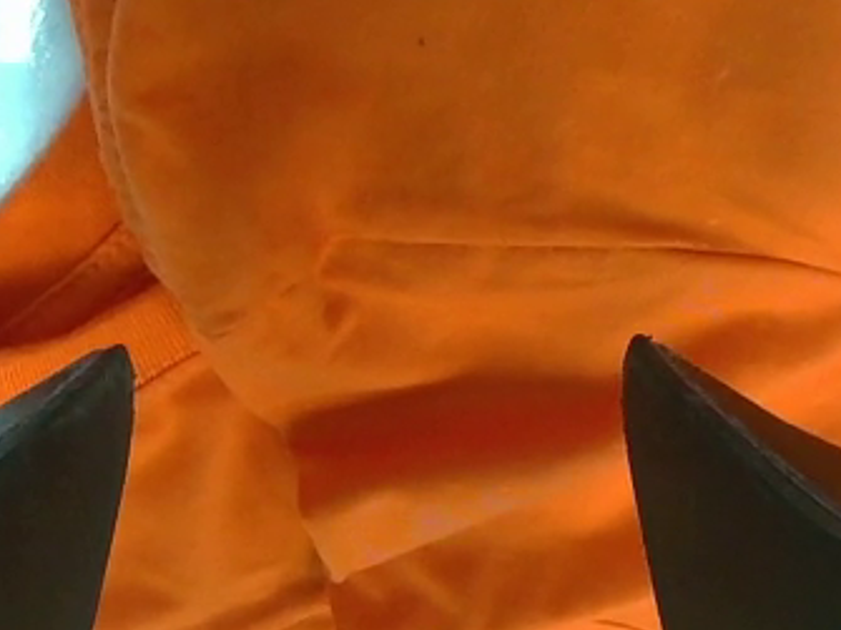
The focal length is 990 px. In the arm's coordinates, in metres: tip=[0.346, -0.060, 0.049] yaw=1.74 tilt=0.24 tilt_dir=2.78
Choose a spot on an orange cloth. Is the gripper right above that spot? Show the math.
Orange cloth: pixel (553, 3)
Going straight down, the gripper lands at: (358, 270)
Error right in the image: about 0.030 m
Error up in the image: about 0.046 m
Image right, in the arm's axes = (cos(yaw), sin(yaw)) = (cos(1.74), sin(1.74)) = (-0.168, 0.986)
Image up, in the arm's axes = (-sin(yaw), cos(yaw)) = (-0.986, -0.168)
Move = error right * image right + error up * image up = 0.030 * (-0.168, 0.986) + 0.046 * (-0.986, -0.168) = (-0.050, 0.022) m
New position = tip + move = (0.346, -0.060) + (-0.050, 0.022) = (0.296, -0.038) m
Length of the move = sqrt((-0.050)^2 + 0.022^2) = 0.055 m
Lined up (within 0.02 m)? 0.055 >= 0.02, so no
